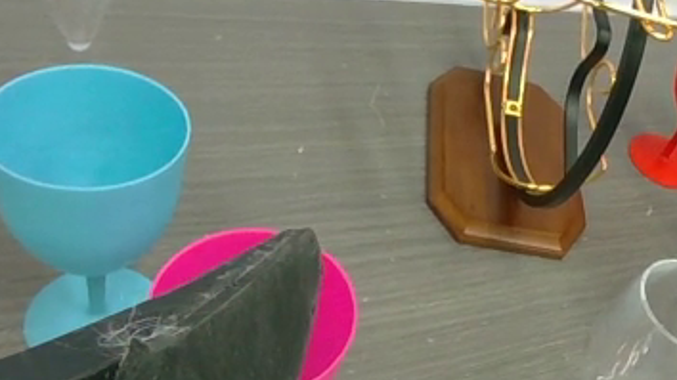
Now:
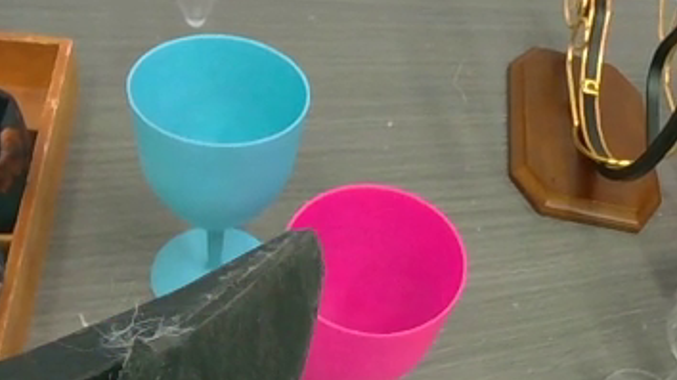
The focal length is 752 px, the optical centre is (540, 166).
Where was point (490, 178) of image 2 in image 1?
[407, 205]
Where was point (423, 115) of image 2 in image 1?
[337, 140]
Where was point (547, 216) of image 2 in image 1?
[466, 244]
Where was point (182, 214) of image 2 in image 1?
[49, 261]
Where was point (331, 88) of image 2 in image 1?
[237, 113]
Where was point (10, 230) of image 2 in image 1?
out of view
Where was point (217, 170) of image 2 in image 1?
[81, 216]
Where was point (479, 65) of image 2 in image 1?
[398, 86]
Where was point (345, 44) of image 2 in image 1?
[254, 65]
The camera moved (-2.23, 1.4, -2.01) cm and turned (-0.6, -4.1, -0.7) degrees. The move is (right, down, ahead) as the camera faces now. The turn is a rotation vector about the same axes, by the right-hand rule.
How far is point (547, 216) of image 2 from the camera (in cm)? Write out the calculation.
Same point in image 1: (466, 244)
Lens distortion: small
Corrected for the turn = (466, 244) rotated by (0.6, 4.1, 0.7) degrees = (519, 235)
Disparity in x = 519 - 547 = -28 px
Pixels from centre = 519 - 540 = -21 px
Depth = (focal length · move right - pixels from centre · move ahead) / disparity = (752 · (-2.23) - (-21) · (-2.01)) / (-28) = (-1676.96 - 42.21) / (-28) = -1719.17 / (-28) = 61.4 cm
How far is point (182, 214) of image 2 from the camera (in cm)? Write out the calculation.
Same point in image 1: (49, 261)
Lens distortion: too large to triangulate
Depth by eye ≈ 39.4 cm
